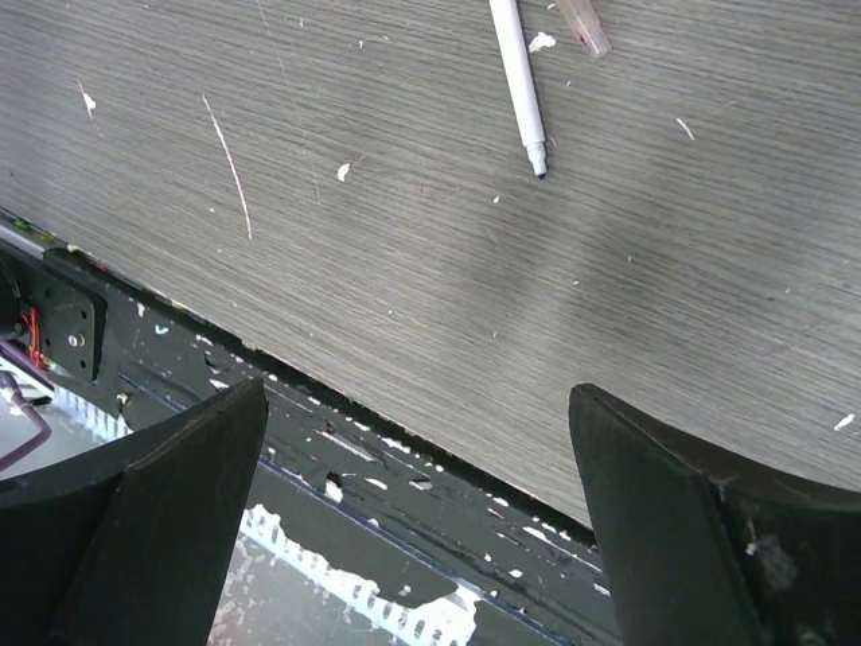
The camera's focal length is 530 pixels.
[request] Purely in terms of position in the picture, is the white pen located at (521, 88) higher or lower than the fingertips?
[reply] higher
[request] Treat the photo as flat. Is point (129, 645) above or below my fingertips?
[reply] below
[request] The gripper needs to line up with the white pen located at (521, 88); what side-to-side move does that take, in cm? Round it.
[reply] 4 centimeters right
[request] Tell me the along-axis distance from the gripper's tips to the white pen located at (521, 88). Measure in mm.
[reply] 125 millimeters
